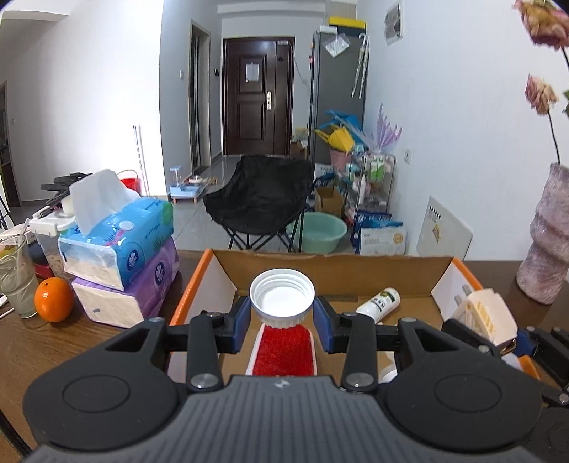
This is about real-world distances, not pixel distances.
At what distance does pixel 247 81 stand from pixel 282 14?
131.6 centimetres

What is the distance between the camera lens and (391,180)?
174.5 centimetres

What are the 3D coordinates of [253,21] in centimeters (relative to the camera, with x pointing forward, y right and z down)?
(321.4, -49.0, -345.1)

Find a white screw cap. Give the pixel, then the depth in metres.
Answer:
(282, 297), 0.157 metres

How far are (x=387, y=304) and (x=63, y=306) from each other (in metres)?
0.415

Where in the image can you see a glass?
(16, 281)

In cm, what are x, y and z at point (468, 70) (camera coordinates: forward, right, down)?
(77.1, 80.5, -72.3)

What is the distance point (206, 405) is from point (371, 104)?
2.667 metres

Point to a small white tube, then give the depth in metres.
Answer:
(379, 305), 0.290 metres

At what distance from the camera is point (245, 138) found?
4253mm

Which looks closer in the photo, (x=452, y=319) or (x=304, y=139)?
(x=452, y=319)

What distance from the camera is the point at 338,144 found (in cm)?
228.9

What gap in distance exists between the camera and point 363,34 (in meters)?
2.075

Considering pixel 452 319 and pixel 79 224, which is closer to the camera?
pixel 452 319

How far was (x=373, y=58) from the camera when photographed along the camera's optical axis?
6.628 feet

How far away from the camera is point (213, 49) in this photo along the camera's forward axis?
10.374 ft

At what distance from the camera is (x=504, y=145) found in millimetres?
661

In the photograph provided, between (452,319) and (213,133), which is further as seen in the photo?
(213,133)

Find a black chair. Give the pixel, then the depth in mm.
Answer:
[261, 199], 1539 mm

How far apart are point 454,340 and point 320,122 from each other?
2.734 meters

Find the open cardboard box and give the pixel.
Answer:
[331, 265]

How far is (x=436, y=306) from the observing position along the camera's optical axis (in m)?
0.322
